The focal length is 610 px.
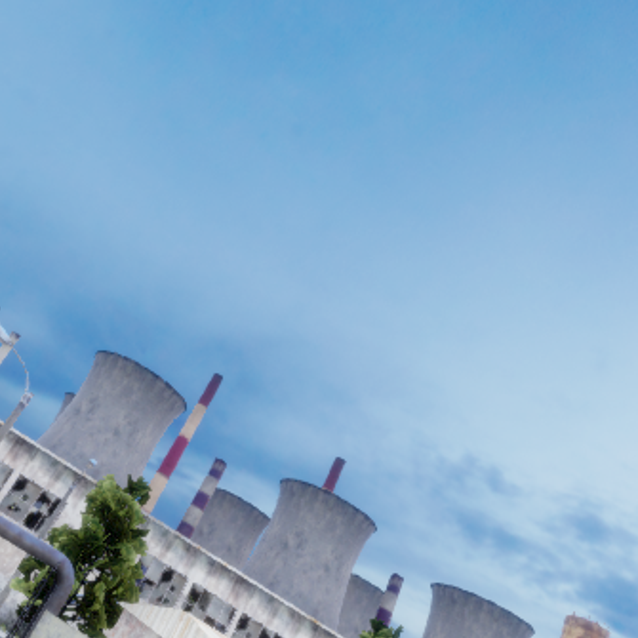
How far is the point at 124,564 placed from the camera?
24.1 m

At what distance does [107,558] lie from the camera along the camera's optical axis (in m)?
22.5

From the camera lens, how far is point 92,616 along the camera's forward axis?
21957 mm

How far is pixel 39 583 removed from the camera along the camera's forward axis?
70.0ft

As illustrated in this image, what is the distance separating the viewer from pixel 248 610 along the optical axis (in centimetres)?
4285

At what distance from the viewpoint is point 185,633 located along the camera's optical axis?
46.6 ft

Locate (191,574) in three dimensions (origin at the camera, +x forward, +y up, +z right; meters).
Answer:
(41.49, -17.44, -9.24)

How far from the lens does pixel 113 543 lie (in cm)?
2352

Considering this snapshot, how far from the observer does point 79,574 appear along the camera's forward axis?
22.2 m

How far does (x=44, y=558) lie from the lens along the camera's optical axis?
808 inches
